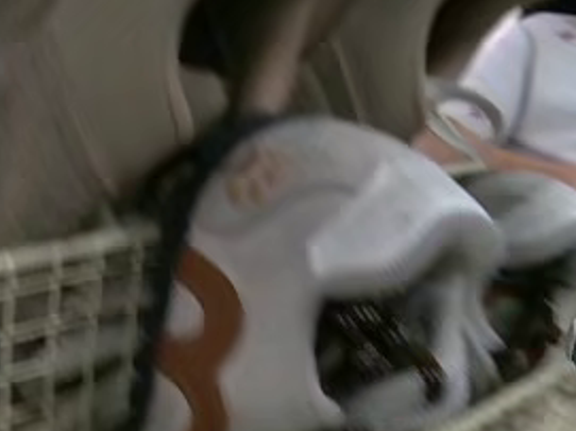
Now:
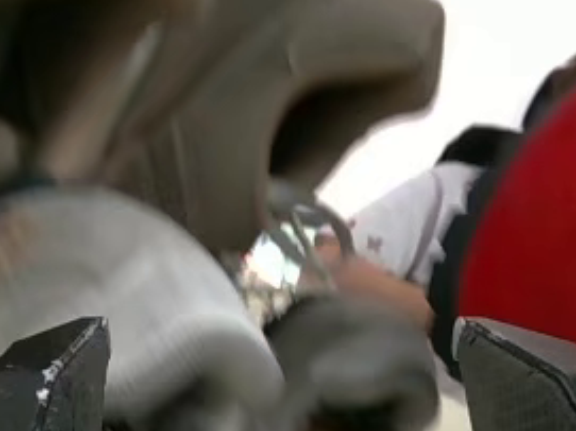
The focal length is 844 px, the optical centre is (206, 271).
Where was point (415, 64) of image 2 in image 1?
out of view
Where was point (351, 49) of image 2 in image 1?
out of view
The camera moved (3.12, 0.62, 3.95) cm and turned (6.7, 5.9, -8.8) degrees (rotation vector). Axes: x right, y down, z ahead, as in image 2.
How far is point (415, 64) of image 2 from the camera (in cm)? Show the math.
Match in image 1: out of view, so can't triangulate
Estimated depth ≈ 24.2 cm
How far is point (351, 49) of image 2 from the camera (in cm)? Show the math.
Match in image 1: out of view, so can't triangulate
Estimated depth ≈ 23.8 cm
